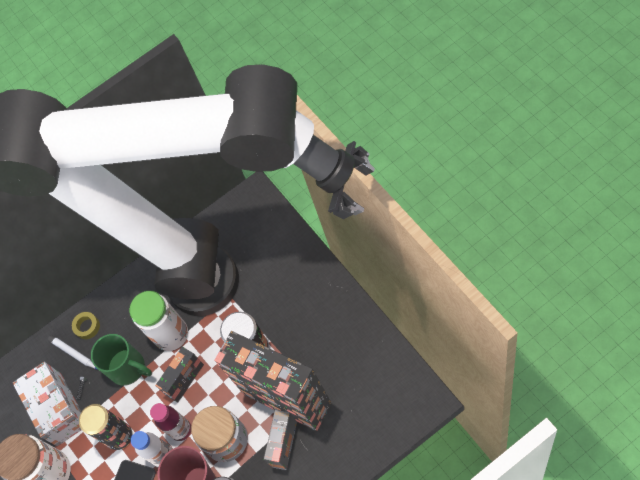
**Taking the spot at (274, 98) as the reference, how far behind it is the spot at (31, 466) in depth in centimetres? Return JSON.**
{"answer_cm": 26}

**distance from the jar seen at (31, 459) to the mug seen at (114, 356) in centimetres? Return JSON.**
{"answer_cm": 27}

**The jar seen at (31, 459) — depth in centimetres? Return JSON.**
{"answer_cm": 161}

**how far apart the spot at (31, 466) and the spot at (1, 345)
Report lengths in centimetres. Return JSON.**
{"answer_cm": 69}

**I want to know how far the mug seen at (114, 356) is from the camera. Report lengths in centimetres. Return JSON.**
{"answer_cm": 182}

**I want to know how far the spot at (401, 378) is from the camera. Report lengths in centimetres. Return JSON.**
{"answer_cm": 172}

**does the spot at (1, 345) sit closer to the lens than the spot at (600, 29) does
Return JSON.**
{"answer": true}

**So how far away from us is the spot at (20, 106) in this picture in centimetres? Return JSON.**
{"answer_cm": 134}

